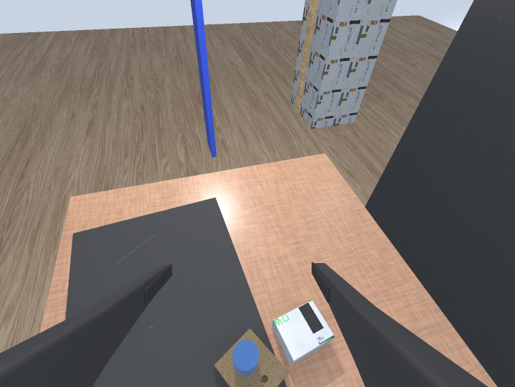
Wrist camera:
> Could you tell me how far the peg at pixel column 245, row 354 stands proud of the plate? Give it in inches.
1.5 inches
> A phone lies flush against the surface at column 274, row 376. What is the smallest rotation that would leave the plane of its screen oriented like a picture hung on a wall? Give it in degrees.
90 deg
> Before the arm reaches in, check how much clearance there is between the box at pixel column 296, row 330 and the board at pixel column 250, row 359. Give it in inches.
0.4 inches
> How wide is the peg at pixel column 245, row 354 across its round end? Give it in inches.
1.2 inches
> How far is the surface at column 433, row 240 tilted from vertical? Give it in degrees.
0 deg
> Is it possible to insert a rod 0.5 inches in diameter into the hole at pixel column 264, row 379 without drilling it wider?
No
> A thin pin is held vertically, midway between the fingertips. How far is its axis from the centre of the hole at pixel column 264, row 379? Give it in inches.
1.3 inches
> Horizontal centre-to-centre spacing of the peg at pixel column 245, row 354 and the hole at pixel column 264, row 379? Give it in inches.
1.1 inches
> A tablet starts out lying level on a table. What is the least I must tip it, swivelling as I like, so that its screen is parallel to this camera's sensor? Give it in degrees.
43 deg
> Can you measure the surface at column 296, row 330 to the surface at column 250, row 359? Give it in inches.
2.8 inches
